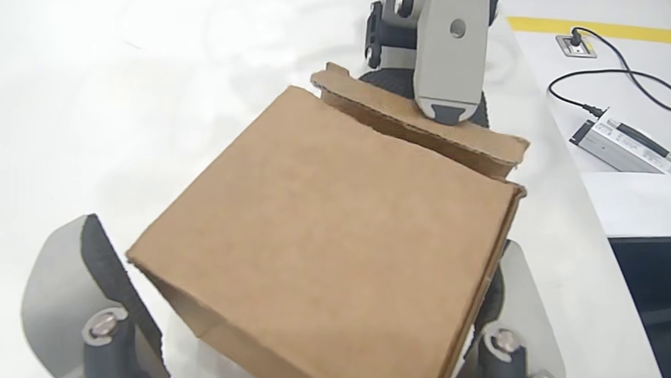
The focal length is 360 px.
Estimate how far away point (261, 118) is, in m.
0.127
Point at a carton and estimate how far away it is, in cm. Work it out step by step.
Location: (335, 245)
Endpoints: (185, 189), (479, 307)
Apparent size = √((479 - 185)² + (307 - 189)²) = 317 px
Physical size ≈ 8.9 cm
Depth = focal length × physical size / apparent size = 360 × 8.9 / 317 = 10.1 cm
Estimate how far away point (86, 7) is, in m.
0.300
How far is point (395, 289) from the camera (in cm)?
9.3
